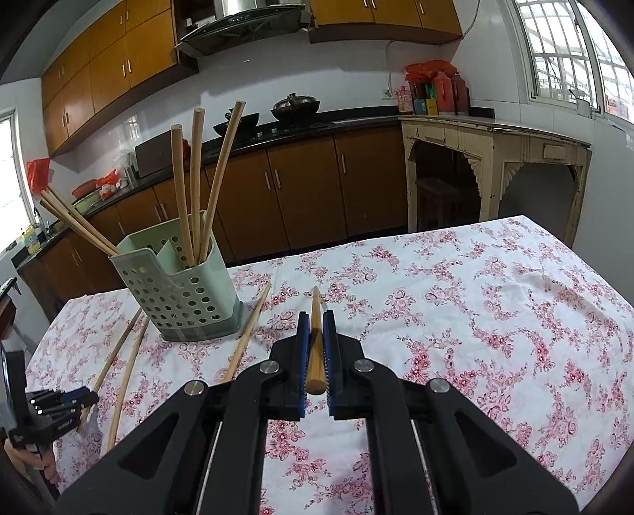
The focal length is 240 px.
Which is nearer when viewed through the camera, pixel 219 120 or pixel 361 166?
pixel 361 166

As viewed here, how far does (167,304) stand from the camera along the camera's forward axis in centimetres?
24.6

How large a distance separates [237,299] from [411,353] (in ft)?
0.748

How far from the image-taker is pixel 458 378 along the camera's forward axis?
0.183m

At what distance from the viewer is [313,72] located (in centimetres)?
144.6

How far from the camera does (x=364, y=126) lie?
3.960ft

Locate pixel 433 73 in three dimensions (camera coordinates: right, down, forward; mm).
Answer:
(846, -1339, 1244)

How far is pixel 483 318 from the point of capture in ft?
0.762

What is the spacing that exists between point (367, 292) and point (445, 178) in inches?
45.83

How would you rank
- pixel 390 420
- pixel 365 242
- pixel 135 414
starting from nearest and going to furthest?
pixel 390 420, pixel 135 414, pixel 365 242

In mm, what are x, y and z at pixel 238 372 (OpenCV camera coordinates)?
(-85, 124, 235)

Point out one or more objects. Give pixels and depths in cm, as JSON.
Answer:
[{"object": "pale green perforated utensil holder", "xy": [177, 285], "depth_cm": 23.4}, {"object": "chopstick", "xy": [315, 340], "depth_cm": 10.5}, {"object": "cream side table", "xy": [495, 158], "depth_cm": 55.2}]

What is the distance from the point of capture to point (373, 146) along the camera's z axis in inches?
50.06

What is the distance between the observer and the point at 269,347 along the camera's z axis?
0.261m

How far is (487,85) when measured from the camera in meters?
1.062

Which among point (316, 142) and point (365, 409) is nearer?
point (365, 409)

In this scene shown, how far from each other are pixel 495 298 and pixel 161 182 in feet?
5.310

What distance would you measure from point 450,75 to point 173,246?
1.988 metres
